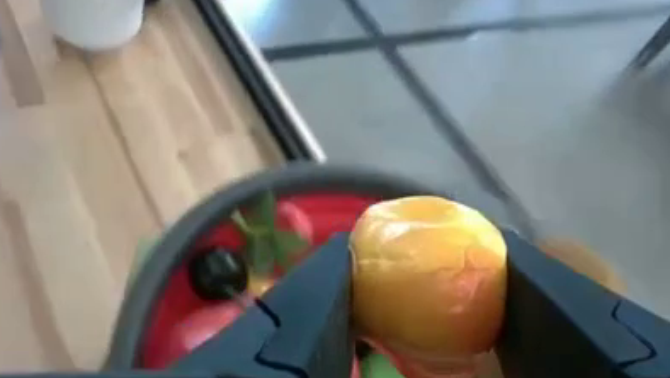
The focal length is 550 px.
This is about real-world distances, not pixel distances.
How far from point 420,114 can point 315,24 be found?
21.72 inches

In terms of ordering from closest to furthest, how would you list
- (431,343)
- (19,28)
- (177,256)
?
(431,343)
(177,256)
(19,28)

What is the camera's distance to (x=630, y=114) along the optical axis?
2.369 meters

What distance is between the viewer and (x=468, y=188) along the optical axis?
5.987ft

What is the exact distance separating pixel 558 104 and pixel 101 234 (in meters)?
2.170

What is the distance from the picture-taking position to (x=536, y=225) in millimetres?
1804

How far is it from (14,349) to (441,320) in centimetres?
39.3

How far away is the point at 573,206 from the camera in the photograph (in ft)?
6.257

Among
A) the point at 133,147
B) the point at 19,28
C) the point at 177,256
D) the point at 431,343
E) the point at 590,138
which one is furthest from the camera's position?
the point at 590,138

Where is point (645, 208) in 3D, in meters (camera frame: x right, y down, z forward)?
(1.180, 0.075, 2.016)

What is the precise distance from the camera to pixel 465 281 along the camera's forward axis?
0.087m

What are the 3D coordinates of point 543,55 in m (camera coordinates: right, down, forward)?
(0.964, -0.617, 2.471)

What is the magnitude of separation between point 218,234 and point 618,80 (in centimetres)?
271.8

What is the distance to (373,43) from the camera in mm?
2159

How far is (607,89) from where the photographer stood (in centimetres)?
244.9

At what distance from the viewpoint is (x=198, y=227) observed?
238 millimetres

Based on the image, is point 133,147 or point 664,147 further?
point 664,147

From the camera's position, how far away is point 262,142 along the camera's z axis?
565mm

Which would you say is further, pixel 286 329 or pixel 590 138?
pixel 590 138

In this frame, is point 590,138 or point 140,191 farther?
point 590,138

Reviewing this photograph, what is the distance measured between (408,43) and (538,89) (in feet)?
1.948

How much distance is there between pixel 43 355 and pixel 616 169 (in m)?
2.161

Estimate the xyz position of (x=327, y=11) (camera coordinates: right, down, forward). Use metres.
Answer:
(-0.028, -0.711, 2.201)
